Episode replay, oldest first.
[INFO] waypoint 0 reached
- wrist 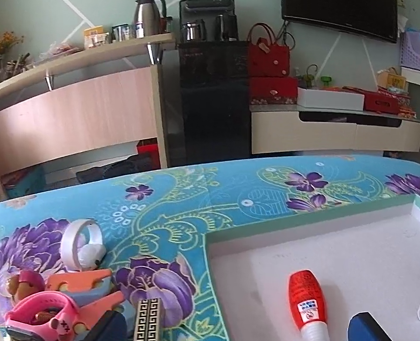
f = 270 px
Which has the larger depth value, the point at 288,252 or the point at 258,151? The point at 258,151.
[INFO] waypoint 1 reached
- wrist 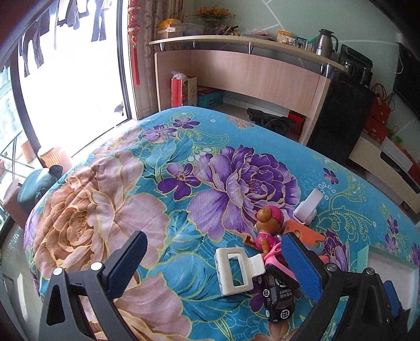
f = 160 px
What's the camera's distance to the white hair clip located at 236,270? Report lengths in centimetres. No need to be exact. 17 centimetres.
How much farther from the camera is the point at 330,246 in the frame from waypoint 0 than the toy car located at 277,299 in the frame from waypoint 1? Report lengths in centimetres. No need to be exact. 12 centimetres.
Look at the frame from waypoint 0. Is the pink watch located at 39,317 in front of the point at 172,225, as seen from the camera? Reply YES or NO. YES.
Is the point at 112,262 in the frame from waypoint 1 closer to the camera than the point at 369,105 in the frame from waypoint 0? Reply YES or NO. YES.
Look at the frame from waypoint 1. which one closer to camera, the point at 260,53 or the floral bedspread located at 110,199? The floral bedspread located at 110,199.
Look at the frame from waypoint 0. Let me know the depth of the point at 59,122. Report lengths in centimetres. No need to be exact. 135 centimetres.
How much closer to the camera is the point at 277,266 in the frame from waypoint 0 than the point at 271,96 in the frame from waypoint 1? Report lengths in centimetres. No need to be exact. 94 centimetres.
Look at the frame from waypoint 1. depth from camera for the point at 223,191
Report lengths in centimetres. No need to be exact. 25 centimetres.
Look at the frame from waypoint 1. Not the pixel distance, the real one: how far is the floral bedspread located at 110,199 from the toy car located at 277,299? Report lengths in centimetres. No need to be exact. 27 centimetres.
